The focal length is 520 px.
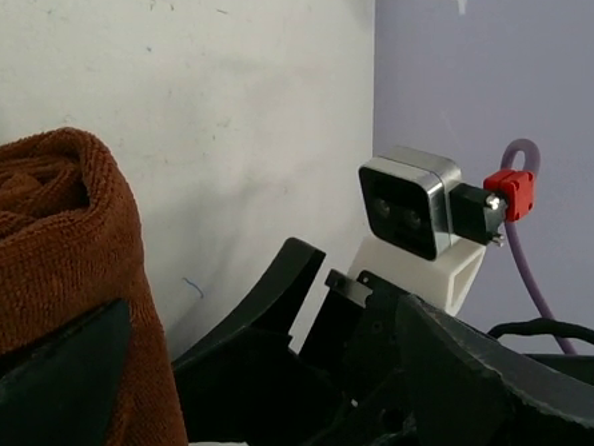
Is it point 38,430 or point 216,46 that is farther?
point 216,46

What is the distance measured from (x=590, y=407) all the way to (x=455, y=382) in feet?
0.102

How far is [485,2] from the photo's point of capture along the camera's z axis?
632 millimetres

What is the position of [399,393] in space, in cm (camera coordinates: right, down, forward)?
(3.5, 5.9, 18.0)

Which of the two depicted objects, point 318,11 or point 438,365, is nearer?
point 438,365

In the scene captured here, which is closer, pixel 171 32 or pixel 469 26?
pixel 171 32

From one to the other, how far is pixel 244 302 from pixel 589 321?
0.603 m

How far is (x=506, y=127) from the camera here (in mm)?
657

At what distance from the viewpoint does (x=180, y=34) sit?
23.8 cm

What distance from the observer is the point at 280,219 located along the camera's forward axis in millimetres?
373

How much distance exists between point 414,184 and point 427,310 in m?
0.088

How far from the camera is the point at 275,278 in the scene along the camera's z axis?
0.806 ft

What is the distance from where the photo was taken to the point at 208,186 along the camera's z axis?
0.892 ft

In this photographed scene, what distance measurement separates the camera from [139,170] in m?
0.216

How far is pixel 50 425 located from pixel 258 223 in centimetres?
24.1

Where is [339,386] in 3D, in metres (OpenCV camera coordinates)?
(0.018, 0.070, 0.225)

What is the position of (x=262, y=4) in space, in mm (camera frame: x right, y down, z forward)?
(-22, -135, 320)

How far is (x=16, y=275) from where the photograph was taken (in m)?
0.097

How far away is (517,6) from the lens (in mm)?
622

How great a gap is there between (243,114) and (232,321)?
5.11 inches

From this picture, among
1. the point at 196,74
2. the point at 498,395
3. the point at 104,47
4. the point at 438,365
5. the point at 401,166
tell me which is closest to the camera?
the point at 498,395

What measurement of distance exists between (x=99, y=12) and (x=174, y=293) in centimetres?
12.6

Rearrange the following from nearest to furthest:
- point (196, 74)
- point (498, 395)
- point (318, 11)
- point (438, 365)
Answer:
point (498, 395)
point (438, 365)
point (196, 74)
point (318, 11)
